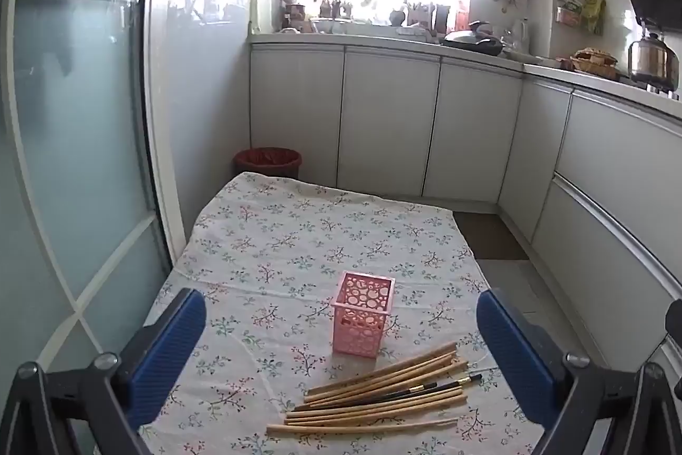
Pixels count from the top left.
Operator: Width across the small pink perforated holder, please. Report lengths in mm.
Robot: 66
Operator: Checking: how far is the small pink perforated holder from my camera right now (mm)?
Robot: 402
